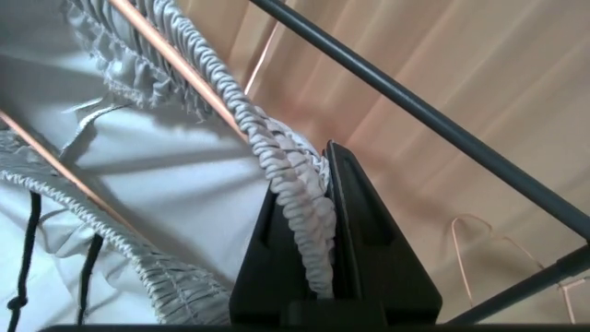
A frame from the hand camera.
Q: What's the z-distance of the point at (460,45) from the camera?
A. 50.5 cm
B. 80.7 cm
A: A. 50.5 cm
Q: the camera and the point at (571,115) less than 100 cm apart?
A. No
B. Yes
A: B. Yes
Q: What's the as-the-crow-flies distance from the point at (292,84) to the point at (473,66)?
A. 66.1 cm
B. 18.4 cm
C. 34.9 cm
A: C. 34.9 cm
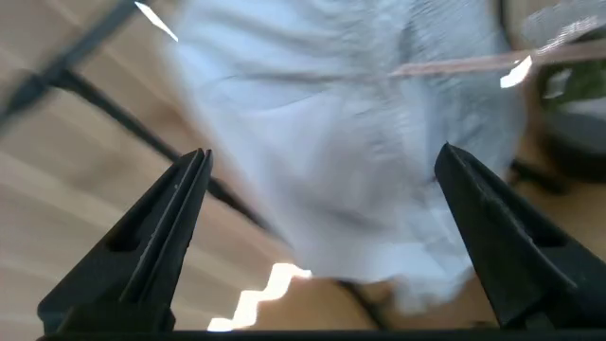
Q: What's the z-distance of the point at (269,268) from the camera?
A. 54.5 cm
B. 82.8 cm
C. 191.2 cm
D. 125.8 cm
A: D. 125.8 cm
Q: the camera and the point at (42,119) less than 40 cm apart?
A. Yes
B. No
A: B. No
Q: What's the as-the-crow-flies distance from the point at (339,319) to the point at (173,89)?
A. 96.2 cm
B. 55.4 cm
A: A. 96.2 cm
